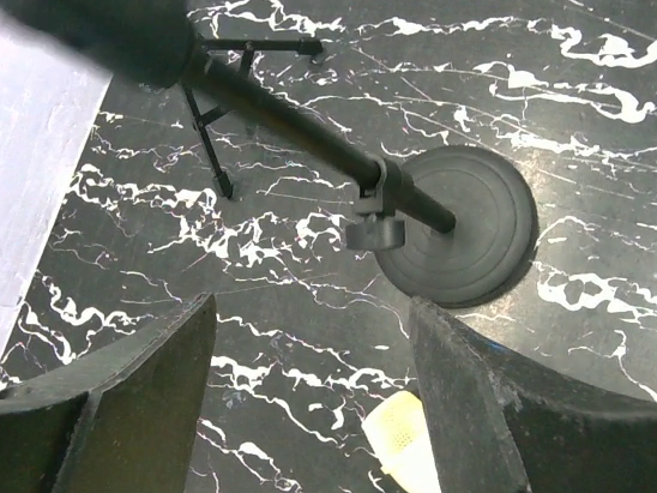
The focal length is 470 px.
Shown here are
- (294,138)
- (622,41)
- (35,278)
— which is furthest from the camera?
(35,278)

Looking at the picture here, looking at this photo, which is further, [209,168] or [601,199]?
[209,168]

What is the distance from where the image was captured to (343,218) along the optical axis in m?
0.382

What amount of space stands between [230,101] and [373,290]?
0.790ft

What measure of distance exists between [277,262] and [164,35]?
293mm

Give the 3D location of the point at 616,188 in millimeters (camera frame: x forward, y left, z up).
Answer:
(308, -188, 37)

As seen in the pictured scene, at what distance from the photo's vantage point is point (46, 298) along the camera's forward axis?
1.660 feet

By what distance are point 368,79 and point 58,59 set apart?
344 millimetres

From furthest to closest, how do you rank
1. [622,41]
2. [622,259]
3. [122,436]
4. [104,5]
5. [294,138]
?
1. [622,41]
2. [622,259]
3. [294,138]
4. [104,5]
5. [122,436]

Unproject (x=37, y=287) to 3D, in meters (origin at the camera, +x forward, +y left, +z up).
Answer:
(0.516, 0.327, -0.046)

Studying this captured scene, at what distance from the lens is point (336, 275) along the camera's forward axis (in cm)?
37.3

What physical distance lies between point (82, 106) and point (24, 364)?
0.965 ft

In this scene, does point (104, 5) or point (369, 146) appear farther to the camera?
point (369, 146)

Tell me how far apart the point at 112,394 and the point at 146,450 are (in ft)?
0.071

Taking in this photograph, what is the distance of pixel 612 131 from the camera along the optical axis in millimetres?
316

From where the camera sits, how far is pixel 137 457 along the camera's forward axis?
0.283 feet

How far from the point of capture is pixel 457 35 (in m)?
0.378

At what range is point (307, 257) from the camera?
38.7 centimetres

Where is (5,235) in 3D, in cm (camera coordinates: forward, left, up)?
(49.2, 34.7, 1.2)

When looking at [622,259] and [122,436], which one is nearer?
[122,436]

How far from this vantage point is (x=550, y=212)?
0.320 metres

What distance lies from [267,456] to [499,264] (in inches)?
8.89

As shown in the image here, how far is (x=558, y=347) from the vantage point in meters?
0.300
